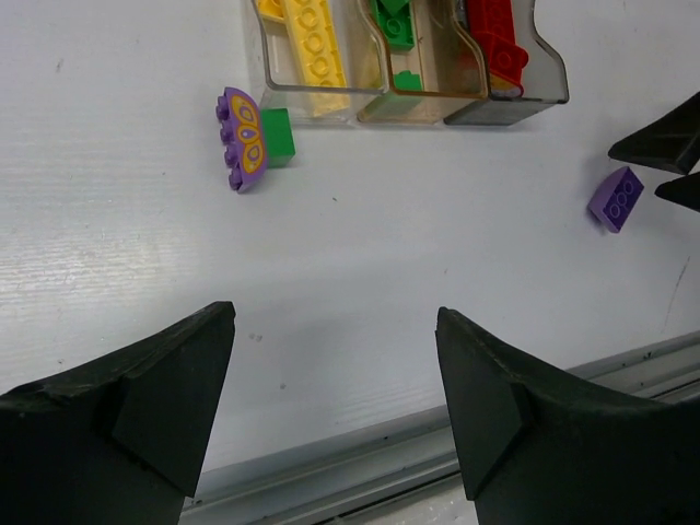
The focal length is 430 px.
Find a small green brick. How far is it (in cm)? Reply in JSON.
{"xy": [276, 119], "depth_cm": 28.1}
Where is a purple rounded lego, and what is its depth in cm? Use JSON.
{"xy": [614, 201], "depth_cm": 41.0}
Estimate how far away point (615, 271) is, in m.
0.44
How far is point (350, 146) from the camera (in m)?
0.33
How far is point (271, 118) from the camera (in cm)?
27.9
